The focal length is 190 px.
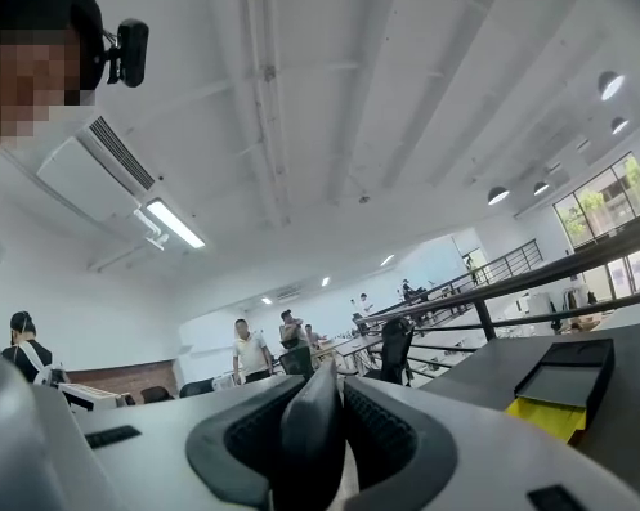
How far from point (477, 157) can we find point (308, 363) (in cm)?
679.6

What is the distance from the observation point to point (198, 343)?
422.4 centimetres

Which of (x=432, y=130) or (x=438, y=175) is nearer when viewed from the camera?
(x=432, y=130)

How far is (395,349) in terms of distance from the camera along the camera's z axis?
1529 millimetres

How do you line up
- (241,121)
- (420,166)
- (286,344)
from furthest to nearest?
(420,166)
(286,344)
(241,121)

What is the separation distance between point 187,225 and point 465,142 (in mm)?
6235

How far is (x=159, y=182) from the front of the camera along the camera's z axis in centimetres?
241.8

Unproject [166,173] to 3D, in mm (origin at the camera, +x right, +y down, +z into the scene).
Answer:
(-2261, -1299, 2446)

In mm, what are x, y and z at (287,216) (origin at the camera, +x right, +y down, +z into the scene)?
(-737, -895, 4487)

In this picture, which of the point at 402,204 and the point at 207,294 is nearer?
the point at 207,294

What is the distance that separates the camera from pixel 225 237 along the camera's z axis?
4379 millimetres

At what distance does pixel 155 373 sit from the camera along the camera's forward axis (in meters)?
2.759

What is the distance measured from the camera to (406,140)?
3.881 metres

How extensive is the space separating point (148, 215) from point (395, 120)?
4.362 m

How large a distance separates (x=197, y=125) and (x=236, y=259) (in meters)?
2.996

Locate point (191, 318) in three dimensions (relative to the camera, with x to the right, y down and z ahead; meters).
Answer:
(-3.096, 1.419, 4.026)

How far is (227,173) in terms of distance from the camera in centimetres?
298.7

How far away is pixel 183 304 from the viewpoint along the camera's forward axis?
407.5cm

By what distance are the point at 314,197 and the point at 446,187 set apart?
174.02 inches

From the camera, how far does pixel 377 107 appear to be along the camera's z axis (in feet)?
9.807

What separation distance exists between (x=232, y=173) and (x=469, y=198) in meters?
7.035

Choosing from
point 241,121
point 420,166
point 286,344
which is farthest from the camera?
point 420,166

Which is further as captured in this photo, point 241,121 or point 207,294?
point 207,294
